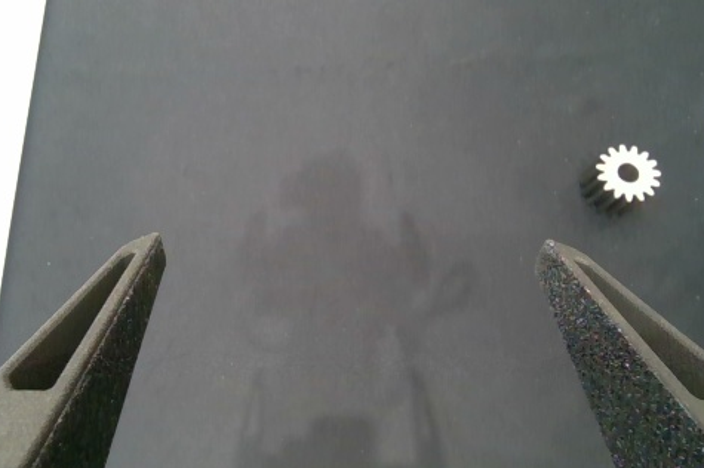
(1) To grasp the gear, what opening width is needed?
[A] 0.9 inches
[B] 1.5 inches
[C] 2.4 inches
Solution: B
